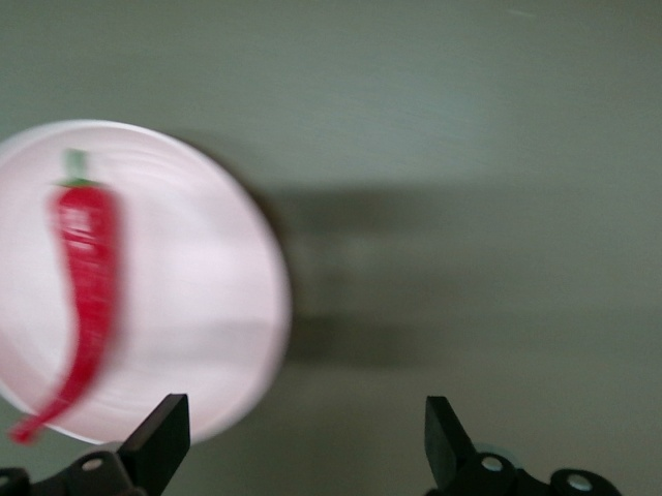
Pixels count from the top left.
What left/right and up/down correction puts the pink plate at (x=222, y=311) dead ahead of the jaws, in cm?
left 5.7 cm / up 1.9 cm
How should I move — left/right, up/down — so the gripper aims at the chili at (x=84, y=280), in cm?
left 13.3 cm / up 4.0 cm
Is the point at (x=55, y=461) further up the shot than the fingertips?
no
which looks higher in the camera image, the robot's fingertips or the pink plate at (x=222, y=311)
the pink plate at (x=222, y=311)
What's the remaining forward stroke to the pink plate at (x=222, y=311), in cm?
8.0 cm
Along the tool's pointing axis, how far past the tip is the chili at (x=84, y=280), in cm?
6.7 cm
